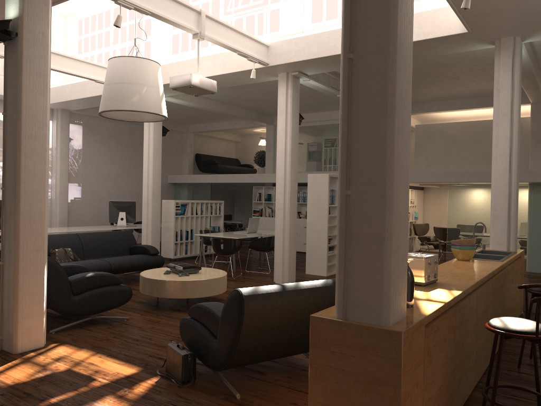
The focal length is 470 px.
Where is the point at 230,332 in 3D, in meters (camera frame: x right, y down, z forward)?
(-0.40, 1.26, 4.58)

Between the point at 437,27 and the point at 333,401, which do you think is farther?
the point at 437,27

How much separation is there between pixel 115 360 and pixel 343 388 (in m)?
3.49

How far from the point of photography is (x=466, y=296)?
15.6ft

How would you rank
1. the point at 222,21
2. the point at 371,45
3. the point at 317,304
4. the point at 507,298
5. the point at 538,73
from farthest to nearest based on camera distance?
the point at 538,73 → the point at 222,21 → the point at 507,298 → the point at 317,304 → the point at 371,45

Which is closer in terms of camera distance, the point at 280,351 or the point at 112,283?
the point at 280,351

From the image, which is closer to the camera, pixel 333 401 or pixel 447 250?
pixel 333 401

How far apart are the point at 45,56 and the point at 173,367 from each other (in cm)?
423

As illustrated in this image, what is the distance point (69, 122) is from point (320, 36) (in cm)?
1079

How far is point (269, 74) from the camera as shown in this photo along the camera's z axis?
11.3 m

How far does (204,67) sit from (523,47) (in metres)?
7.00

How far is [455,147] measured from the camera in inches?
612

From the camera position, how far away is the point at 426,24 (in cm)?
854

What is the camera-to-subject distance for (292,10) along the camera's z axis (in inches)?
447

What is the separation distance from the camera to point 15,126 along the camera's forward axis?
583 centimetres

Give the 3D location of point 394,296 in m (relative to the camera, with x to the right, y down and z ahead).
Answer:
(0.85, 0.64, 3.22)

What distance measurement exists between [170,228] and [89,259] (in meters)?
3.93

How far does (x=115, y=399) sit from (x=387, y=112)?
12.3 feet

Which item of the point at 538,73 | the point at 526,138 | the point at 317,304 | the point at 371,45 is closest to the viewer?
the point at 371,45

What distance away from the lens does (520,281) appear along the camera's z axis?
27.2 feet

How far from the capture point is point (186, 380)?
5011mm

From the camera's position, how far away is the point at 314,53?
9.84m

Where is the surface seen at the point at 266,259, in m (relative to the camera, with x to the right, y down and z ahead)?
(-0.15, 1.87, 15.44)
